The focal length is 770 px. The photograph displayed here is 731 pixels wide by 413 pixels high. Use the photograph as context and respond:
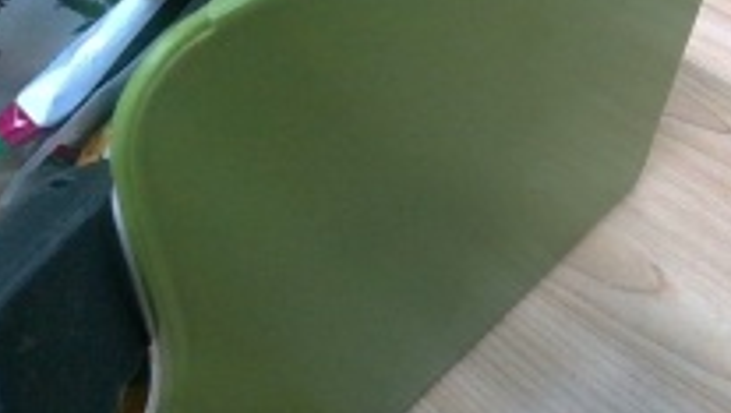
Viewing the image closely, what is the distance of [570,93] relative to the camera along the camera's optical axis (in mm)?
142

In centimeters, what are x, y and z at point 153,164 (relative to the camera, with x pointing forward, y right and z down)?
(7.5, -2.0, -0.4)

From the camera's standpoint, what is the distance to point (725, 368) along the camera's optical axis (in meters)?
0.183

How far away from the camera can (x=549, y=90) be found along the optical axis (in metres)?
0.135

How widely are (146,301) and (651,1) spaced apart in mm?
115

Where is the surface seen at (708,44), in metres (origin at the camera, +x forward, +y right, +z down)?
(0.257, 0.117, -0.056)

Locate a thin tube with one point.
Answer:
(61,75)

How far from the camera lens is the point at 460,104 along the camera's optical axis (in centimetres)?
11.4

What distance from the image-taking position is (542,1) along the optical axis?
114 millimetres

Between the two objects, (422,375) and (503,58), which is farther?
(422,375)

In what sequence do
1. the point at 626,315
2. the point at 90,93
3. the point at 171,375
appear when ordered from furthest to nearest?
the point at 626,315 > the point at 90,93 > the point at 171,375

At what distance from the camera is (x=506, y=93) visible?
4.83 inches

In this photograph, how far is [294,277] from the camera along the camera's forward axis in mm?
106

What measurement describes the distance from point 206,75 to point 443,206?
64 millimetres

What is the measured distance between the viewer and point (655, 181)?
0.220m

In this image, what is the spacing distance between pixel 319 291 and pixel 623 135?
0.100m

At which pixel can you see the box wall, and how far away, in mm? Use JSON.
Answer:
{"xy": [414, 150], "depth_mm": 111}

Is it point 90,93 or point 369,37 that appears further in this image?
point 90,93
